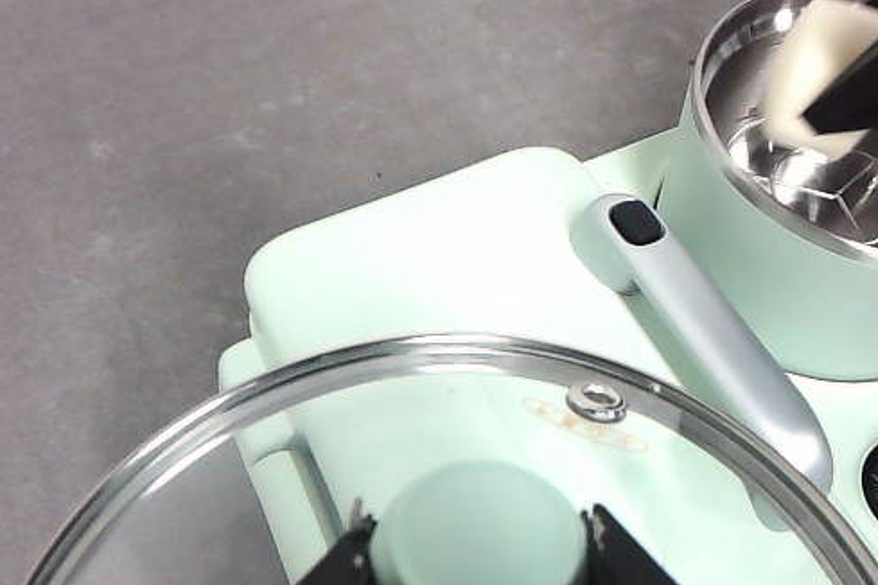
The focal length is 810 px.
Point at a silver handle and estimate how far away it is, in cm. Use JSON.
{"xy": [622, 239], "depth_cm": 30.9}
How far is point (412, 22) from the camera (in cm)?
55.6
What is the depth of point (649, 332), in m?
0.328
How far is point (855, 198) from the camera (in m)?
0.391
